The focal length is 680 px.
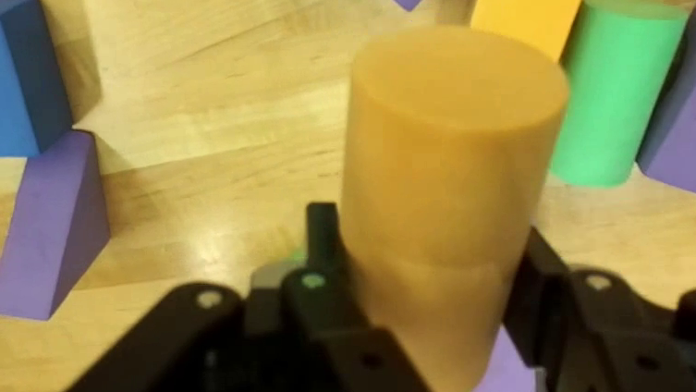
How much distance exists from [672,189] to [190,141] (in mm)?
249

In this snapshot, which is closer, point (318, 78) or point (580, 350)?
point (580, 350)

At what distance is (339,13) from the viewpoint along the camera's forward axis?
12.58 inches

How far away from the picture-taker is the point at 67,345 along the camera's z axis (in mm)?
474

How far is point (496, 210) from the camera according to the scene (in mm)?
123

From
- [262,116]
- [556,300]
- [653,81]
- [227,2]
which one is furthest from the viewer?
[262,116]

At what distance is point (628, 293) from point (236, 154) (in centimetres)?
26.9

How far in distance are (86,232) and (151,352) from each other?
306mm

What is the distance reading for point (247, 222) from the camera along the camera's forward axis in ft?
1.292

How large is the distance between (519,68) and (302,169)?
24.8cm

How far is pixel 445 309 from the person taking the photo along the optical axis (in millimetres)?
136

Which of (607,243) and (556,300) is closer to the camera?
(556,300)

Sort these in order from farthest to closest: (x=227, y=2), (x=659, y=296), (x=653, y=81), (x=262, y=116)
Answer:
1. (x=659, y=296)
2. (x=262, y=116)
3. (x=227, y=2)
4. (x=653, y=81)

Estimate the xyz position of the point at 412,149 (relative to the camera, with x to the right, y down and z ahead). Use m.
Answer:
(0.011, -0.008, 0.115)

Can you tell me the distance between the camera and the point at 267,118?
13.97 inches

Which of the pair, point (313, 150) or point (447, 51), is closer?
point (447, 51)

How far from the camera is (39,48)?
337mm

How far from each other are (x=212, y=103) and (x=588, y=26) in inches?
7.34

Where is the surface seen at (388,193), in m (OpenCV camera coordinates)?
(0.007, 0.000, 0.124)

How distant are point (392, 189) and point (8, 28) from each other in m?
0.269

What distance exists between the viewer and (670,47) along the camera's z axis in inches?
10.49

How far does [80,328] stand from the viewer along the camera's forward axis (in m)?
0.463

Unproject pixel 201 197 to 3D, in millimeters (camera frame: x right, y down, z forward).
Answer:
(-86, 1, 389)
